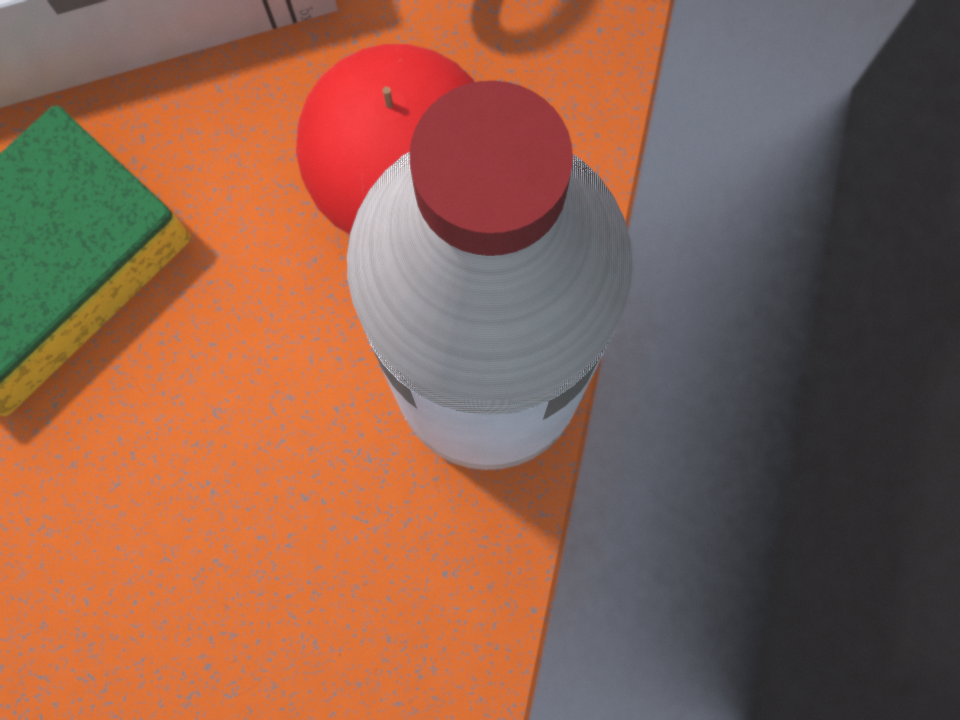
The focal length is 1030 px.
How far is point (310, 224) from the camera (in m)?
0.397
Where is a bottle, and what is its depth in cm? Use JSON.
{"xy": [489, 296], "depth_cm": 21.4}
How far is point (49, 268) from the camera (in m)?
0.362
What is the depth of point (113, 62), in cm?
40.2
